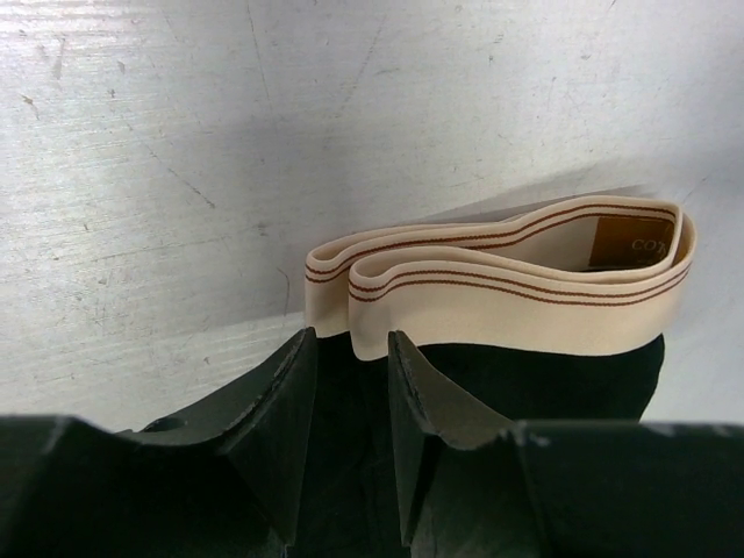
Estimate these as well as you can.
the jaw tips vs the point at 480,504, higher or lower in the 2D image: Higher.
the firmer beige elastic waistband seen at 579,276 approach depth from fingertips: 11 mm.
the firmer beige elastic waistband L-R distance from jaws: Right by 70 mm.
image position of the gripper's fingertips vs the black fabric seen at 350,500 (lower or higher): Higher.
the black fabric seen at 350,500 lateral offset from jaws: Left by 4 mm.
